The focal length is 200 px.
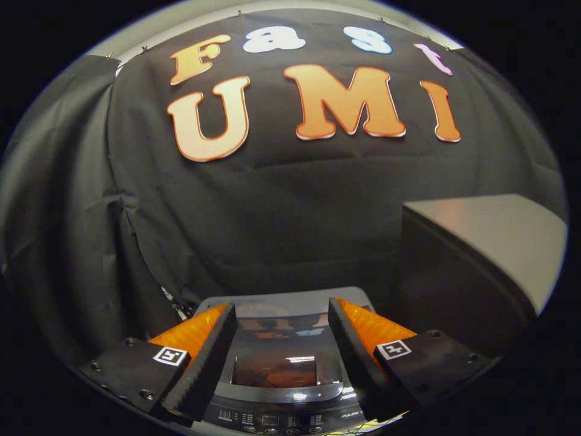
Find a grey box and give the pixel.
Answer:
[483, 241]

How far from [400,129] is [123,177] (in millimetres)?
1008

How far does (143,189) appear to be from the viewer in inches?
22.40

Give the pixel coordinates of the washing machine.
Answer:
(281, 363)

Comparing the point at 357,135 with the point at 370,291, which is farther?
the point at 370,291

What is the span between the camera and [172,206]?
62.1cm

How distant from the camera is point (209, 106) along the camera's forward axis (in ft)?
1.608

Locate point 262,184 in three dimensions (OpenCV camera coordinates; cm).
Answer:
(-8.2, -11.6, 57.7)

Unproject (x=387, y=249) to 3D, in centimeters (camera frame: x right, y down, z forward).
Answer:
(34.9, 12.8, 62.9)

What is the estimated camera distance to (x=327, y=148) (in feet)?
1.747

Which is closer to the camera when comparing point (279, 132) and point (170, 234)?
point (279, 132)

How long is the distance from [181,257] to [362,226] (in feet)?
2.304

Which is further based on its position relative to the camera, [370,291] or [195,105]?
[370,291]

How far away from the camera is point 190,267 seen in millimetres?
712

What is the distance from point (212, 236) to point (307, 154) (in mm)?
451

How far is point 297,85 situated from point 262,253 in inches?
25.55

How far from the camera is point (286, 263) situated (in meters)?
0.664

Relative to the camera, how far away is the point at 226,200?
0.603m

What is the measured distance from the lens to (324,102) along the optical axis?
477 millimetres
